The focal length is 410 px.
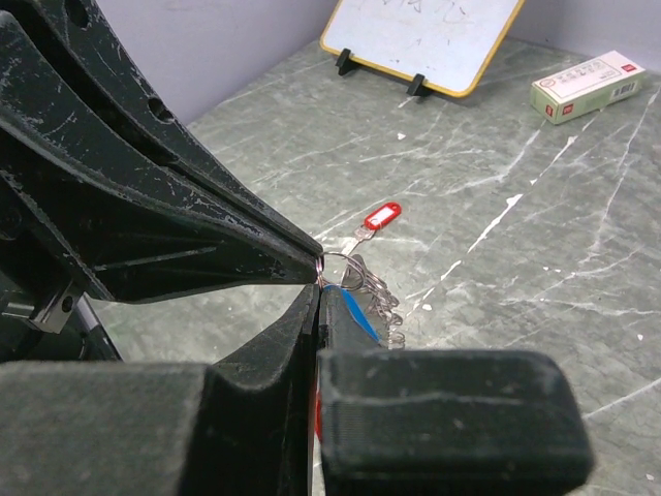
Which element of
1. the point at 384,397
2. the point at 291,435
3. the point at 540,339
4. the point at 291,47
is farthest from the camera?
the point at 291,47

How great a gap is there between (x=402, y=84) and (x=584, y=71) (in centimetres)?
24.3

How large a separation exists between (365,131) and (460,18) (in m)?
0.199

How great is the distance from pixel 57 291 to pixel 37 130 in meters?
0.070

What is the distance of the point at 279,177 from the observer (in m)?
0.552

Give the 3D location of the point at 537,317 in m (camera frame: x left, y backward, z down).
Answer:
(-0.180, -0.366, 0.066)

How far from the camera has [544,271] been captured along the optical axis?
391mm

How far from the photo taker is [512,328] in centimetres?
36.4

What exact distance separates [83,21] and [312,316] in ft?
0.342

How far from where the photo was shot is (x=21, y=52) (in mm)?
96

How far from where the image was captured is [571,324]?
356 mm

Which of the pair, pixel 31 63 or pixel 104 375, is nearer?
pixel 104 375

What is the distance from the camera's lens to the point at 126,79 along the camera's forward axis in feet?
0.404

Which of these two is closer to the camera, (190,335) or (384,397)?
(384,397)

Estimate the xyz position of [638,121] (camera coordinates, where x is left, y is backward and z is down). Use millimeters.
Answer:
(-359, -480, -148)

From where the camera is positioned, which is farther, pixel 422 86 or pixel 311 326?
pixel 422 86

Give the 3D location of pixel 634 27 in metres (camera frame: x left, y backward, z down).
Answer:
(-0.391, -0.530, -0.287)

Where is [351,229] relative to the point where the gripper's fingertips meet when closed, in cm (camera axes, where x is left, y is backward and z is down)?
(-1.9, -32.1, -3.4)

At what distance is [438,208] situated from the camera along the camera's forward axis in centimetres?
46.4

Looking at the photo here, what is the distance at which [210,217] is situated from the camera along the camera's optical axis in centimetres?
13.4

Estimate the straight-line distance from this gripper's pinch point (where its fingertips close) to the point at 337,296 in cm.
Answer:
1.9

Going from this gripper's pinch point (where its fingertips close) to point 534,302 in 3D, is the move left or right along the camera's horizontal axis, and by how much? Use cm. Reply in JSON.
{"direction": "right", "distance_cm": 18.5}

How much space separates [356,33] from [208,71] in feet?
0.836

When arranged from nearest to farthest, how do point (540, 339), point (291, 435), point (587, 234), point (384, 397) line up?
point (384, 397) < point (291, 435) < point (540, 339) < point (587, 234)

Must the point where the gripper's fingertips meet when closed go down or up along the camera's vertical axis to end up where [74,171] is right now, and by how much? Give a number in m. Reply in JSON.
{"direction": "up", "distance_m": 0.036}

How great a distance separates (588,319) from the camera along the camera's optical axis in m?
0.355

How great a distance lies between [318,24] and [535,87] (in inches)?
18.15
